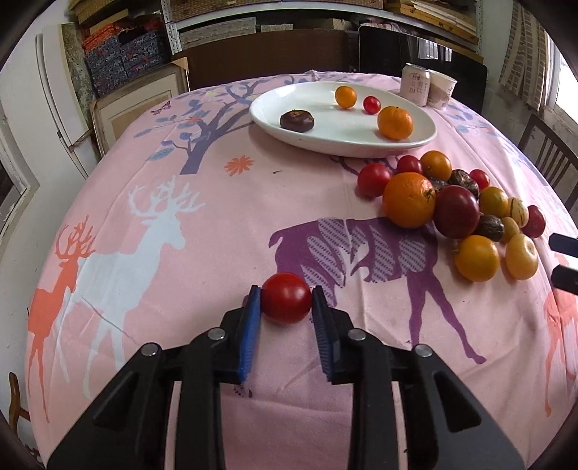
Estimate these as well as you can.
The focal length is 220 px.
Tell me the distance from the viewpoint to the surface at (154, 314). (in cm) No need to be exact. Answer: 13 centimeters
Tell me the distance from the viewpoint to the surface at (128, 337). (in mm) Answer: 120 millimeters
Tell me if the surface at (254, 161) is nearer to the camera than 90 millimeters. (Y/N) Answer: N
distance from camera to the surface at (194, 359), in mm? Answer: 62 millimeters
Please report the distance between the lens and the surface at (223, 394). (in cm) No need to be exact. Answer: 10 centimeters
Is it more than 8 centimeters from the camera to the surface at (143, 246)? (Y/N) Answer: Y
